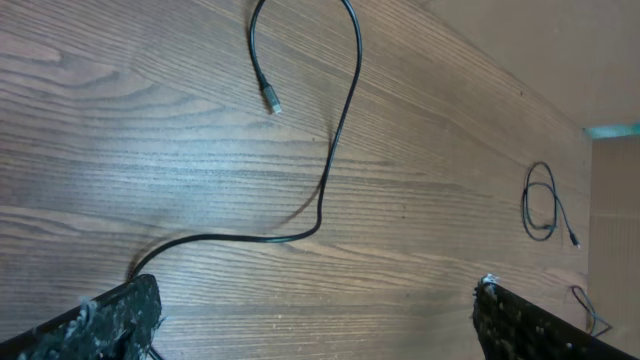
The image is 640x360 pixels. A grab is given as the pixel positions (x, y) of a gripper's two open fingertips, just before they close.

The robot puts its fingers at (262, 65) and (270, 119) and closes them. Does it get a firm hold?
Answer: No

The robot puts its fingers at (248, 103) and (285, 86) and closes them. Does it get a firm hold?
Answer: Yes

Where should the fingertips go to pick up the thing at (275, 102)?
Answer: [[256, 101], [279, 91]]

